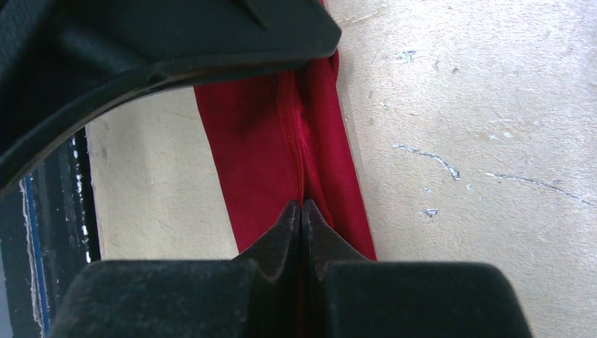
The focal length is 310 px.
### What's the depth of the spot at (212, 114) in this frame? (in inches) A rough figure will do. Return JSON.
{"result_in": 7}

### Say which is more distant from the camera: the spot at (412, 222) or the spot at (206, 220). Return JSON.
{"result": "spot at (206, 220)"}

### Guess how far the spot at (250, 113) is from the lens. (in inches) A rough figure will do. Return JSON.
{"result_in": 6}

